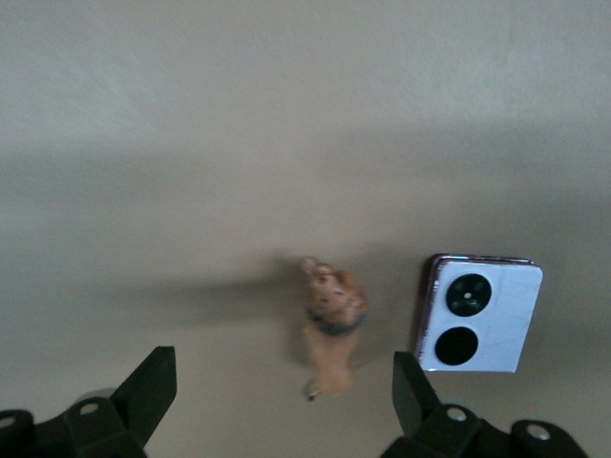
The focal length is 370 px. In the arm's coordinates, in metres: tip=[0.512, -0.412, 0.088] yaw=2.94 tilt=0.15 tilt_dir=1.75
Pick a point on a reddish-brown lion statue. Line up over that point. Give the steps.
Reddish-brown lion statue: pixel (332, 328)
Spot straight below the gripper: (285, 293)
Error right in the picture ≈ 0.024 m
Error up in the picture ≈ 0.005 m (as if seen from straight overhead; perspective puts the point's pixel below the landing spot)
Picture right, in the arm's axes = (cos(yaw), sin(yaw)) = (cos(2.94), sin(2.94)) = (-0.980, 0.200)
Picture up, in the arm's axes = (-sin(yaw), cos(yaw)) = (-0.200, -0.980)
Move = error right * picture right + error up * picture up = 0.024 * (-0.980, 0.200) + 0.005 * (-0.200, -0.980) = (-0.025, 0.000) m
Target = tip + move = (0.512, -0.412) + (-0.025, 0.000) = (0.487, -0.412) m
Length of the move = sqrt((-0.025)^2 + 0.000^2) = 0.025 m
Lined up before the move (within 0.02 m)? 0.025 >= 0.02, so no
